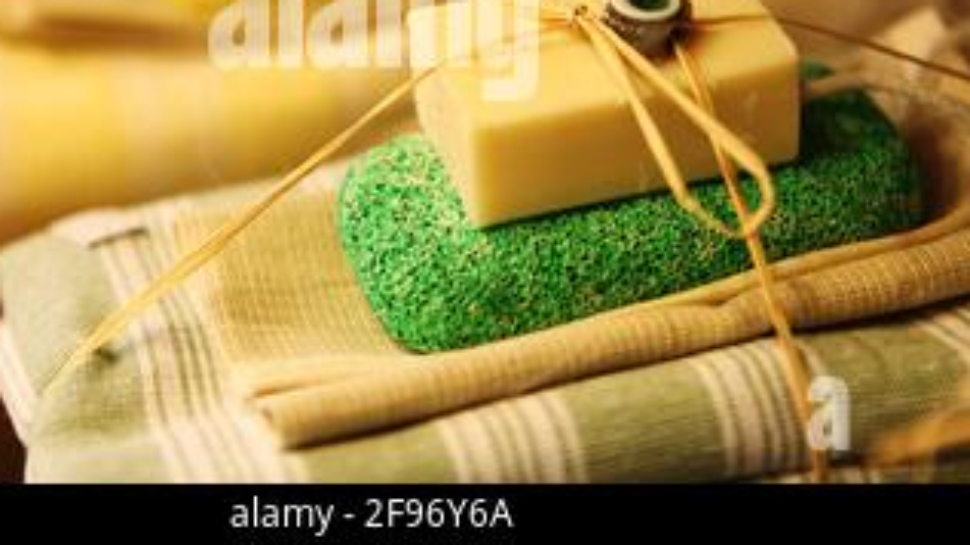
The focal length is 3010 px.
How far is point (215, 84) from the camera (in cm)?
65.4
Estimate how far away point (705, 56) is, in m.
0.528
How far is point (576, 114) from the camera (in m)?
0.516
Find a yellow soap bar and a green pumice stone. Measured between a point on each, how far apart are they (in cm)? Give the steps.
Yellow soap bar: at (592, 108), depth: about 51.7 cm
Green pumice stone: at (598, 240), depth: about 52.3 cm
Gap across the image: about 2.3 cm
Depth gap = 52.3 - 51.7 = 0.6 cm
Total distance = sqrt(gap across the image^2 + depth gap^2) = sqrt(2.3^2 + 0.6^2) = 2.4 cm
